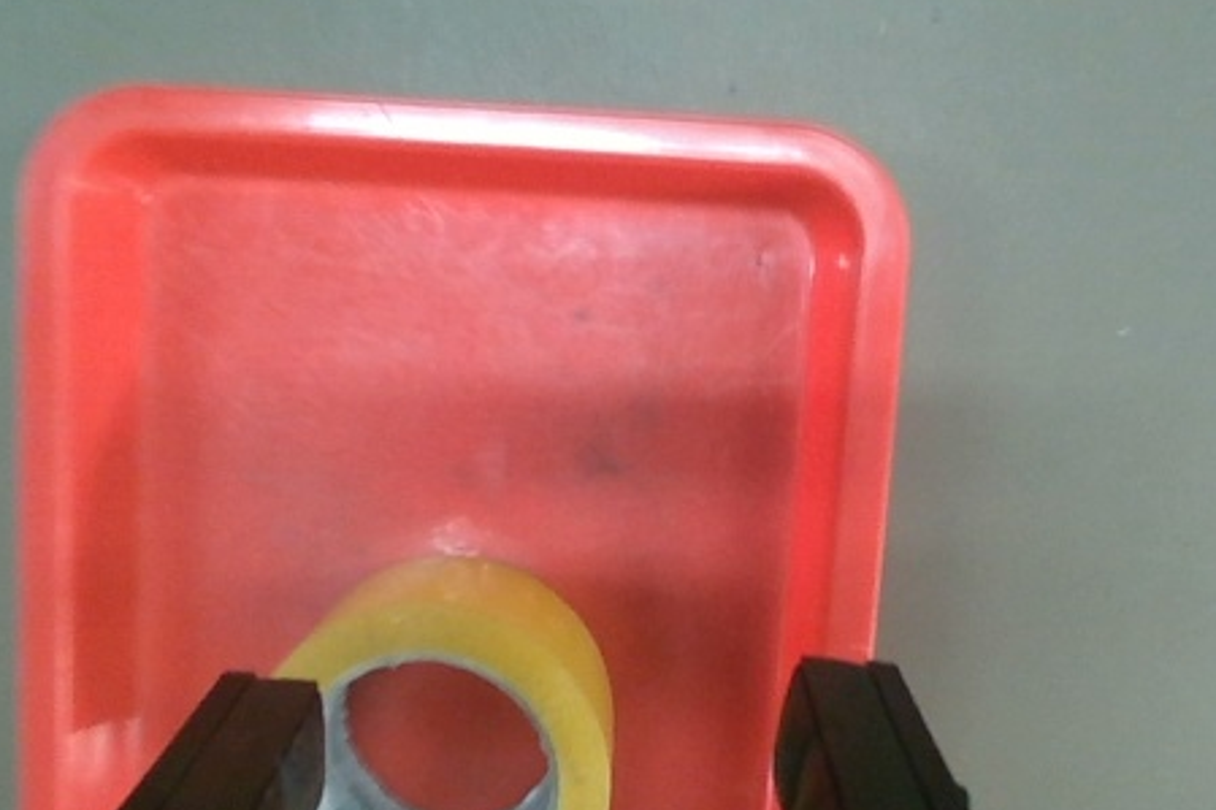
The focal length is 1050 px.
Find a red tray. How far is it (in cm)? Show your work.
Location: (342, 337)
Edges: (23, 534), (875, 577)
Span in the image = sqrt((875 - 23)^2 + (577 - 534)^2) = 853 px
Actual span: about 26.2 cm
Depth = focal length * actual span / span in the image = 1050 * 26.2 / 853 = 32.3 cm
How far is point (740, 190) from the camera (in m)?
0.33
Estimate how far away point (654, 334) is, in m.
0.34
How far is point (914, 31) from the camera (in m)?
0.33
